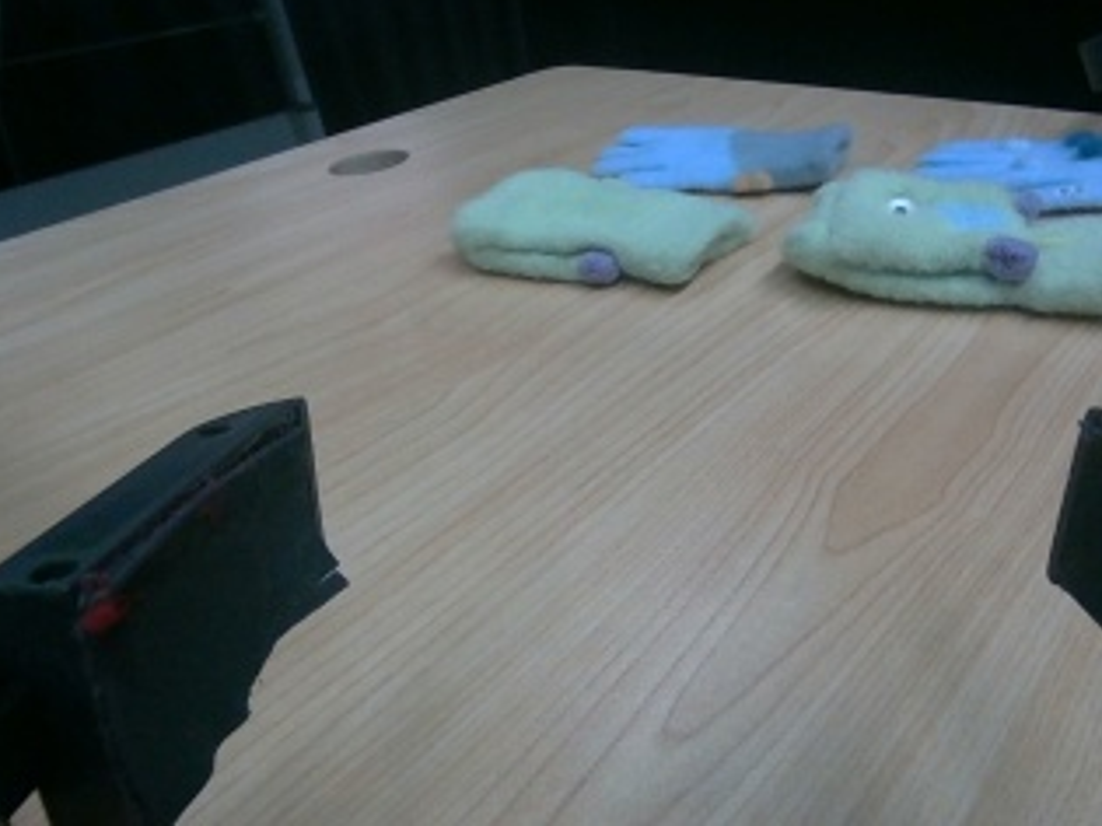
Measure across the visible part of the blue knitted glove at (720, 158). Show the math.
Actual size ≈ 12.9 cm
Endpoints: (596, 161), (844, 156)
Size in the image = sqrt((844 - 596)^2 + (161 - 156)^2) = 248 px
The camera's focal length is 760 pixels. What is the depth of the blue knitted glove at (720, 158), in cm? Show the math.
Depth = focal length * actual size / size in the image = 760 * 12.9 / 248 = 39.5 cm
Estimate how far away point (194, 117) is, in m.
1.53
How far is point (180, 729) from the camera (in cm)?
6.4
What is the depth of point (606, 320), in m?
0.27
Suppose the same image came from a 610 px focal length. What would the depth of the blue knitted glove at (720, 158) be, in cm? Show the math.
Depth = focal length * actual size / size in the image = 610 * 12.9 / 248 = 31.7 cm
